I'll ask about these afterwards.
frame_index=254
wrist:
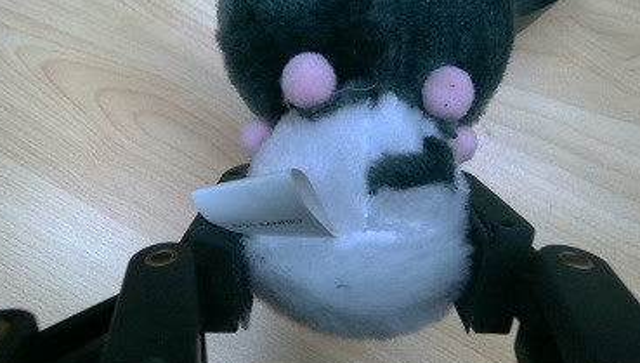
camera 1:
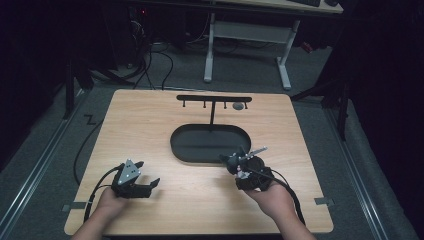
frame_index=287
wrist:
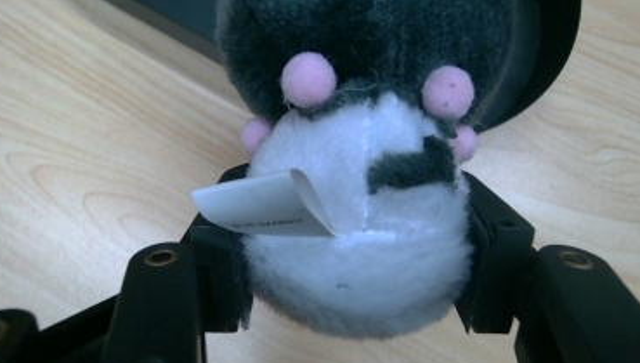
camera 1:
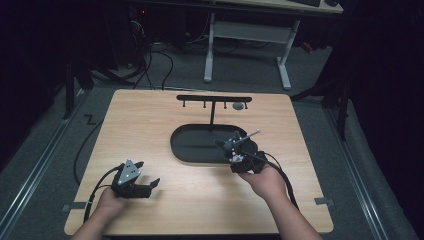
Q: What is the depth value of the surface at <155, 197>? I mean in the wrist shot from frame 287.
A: Its depth is about 184 mm.
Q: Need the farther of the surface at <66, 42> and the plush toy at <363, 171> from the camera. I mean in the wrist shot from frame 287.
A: The farther one is the surface at <66, 42>.
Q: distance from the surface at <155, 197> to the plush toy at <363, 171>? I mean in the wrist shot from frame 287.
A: Around 155 mm, point to point.
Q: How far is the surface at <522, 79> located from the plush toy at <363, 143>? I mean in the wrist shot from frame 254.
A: Estimated: 166 mm.
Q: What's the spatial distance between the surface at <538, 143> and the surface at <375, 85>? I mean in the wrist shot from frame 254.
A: It comes to 156 mm.
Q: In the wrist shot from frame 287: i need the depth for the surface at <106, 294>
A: Close to 177 mm.
